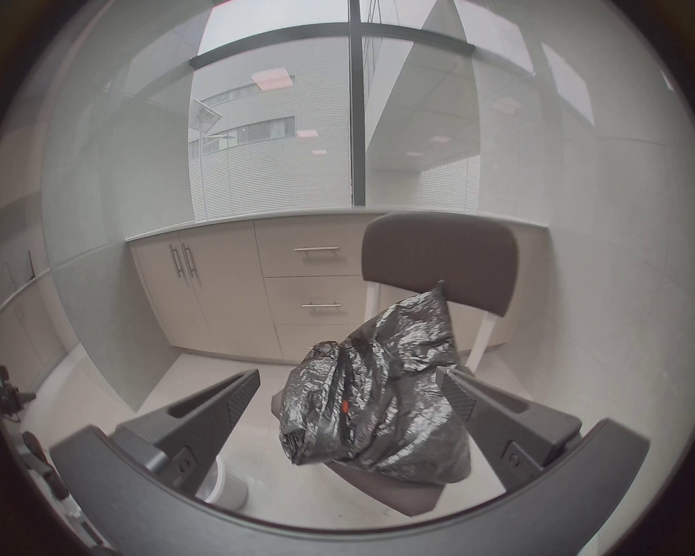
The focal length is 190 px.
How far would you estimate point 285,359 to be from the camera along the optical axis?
0.866 m

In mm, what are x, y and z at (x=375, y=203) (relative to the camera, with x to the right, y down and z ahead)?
(174, -446, 1060)

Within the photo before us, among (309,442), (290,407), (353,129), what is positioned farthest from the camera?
(353,129)

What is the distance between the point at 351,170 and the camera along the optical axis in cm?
95.8

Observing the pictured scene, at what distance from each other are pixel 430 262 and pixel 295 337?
2.134 ft

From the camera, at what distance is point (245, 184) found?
99.8 centimetres

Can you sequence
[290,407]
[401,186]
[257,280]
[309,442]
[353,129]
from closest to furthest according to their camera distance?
1. [309,442]
2. [290,407]
3. [257,280]
4. [353,129]
5. [401,186]

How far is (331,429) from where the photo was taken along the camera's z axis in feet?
0.749

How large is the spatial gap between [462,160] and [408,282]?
1.111m

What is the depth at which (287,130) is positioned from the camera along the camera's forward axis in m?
0.882

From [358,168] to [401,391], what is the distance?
100.0 cm

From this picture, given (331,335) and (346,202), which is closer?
(331,335)

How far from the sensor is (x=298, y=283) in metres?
0.694

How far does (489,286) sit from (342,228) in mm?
460

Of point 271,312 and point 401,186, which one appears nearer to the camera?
point 271,312

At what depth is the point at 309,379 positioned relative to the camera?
0.374 m

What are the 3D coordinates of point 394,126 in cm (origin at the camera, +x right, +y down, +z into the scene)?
(28.1, -89.6, 89.7)

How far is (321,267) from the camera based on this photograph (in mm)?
669

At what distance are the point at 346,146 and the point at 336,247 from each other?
28.45 inches

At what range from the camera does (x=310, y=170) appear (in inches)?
38.92

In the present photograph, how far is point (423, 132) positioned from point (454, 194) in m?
0.443

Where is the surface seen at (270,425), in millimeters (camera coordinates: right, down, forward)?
(-319, 624, 630)

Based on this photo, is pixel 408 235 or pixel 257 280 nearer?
pixel 408 235
